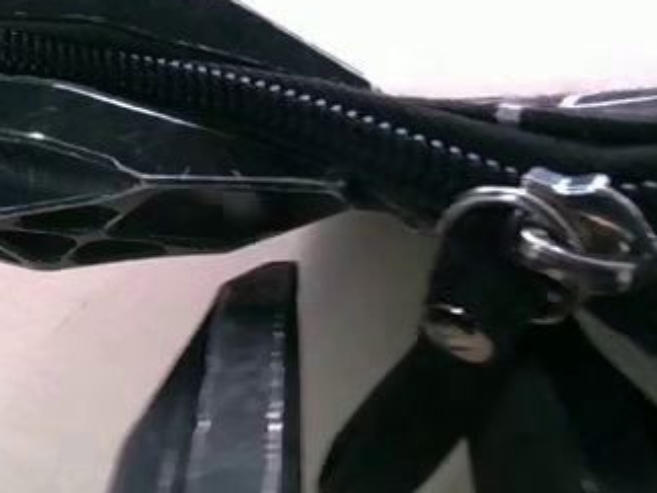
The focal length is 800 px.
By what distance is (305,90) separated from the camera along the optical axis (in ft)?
0.247

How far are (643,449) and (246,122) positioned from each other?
0.046m

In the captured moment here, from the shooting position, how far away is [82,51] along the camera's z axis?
0.291ft

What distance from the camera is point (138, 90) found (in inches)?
3.21

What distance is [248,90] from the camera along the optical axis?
0.249ft

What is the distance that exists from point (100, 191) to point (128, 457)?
0.087 ft

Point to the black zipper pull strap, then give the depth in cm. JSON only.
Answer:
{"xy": [402, 420], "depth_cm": 8.0}

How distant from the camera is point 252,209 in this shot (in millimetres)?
83

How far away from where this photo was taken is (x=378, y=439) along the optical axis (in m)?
0.082

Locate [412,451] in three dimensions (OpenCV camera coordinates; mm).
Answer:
(8, 21, 82)

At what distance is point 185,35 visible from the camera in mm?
84

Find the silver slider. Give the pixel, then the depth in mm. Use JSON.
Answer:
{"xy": [564, 230], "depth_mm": 67}

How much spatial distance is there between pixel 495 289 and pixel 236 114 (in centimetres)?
2.9

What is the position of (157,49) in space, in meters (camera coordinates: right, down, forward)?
(-0.019, -0.021, 0.085)

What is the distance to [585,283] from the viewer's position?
0.224ft

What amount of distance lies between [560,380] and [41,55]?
66mm
